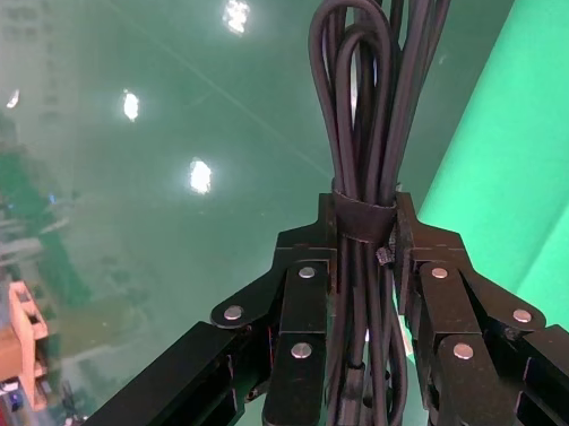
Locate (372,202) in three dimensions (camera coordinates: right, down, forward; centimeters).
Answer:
(2.7, -0.3, 14.9)

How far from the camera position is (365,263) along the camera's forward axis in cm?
15.3

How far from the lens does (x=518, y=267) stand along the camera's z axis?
39.2 centimetres

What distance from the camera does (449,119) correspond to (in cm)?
41.6

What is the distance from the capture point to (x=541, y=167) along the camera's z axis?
362 mm

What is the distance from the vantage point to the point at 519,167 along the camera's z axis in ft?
1.223

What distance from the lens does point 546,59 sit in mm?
342

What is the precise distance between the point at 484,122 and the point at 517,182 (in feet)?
0.183

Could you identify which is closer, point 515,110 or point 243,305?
point 243,305

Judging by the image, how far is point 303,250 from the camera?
13.6cm

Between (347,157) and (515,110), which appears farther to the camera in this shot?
(515,110)

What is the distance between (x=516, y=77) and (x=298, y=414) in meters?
0.358

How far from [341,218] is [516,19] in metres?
0.296

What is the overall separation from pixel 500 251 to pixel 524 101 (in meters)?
0.126

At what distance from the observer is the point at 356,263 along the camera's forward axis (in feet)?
0.504

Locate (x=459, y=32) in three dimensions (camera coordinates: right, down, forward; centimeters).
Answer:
(14.6, -15.1, 39.3)
